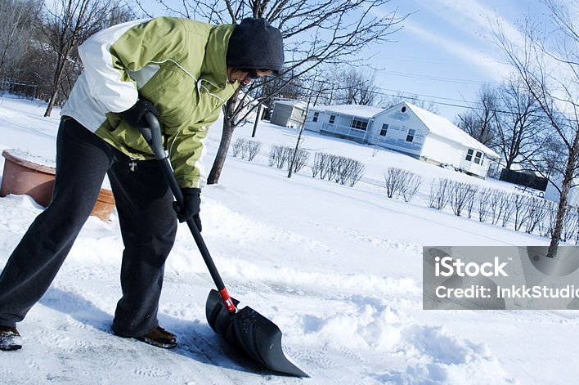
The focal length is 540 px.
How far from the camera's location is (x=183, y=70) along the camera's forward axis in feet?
7.89

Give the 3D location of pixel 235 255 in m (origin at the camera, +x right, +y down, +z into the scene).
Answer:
(-0.49, 0.58, 5.07)

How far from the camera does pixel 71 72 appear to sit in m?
26.7

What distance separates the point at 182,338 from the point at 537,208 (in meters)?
13.7

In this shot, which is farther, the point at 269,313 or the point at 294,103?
the point at 294,103

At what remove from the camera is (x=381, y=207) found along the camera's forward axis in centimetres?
1323

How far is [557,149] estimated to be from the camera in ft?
30.8

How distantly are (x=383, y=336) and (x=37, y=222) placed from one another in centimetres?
217

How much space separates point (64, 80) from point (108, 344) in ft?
99.3

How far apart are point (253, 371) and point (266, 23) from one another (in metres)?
1.69

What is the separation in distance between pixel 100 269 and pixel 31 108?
28.1 meters

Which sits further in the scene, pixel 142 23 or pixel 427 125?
pixel 427 125

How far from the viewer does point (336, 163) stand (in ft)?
60.4

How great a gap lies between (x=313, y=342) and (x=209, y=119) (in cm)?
154

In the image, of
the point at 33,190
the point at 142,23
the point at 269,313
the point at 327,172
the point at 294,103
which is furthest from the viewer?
the point at 294,103

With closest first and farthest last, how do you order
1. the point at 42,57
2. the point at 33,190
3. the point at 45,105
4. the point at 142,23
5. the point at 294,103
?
the point at 142,23, the point at 33,190, the point at 45,105, the point at 42,57, the point at 294,103

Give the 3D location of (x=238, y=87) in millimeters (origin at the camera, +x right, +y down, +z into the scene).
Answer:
(-249, -518, 2684)

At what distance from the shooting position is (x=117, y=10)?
18172 millimetres

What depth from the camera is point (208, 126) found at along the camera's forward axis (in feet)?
9.27

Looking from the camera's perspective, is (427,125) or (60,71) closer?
(60,71)

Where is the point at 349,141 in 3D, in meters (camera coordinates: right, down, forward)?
(5.36, -4.57, 47.24)

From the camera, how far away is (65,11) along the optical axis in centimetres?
1931

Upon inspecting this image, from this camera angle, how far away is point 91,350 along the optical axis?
2607 millimetres
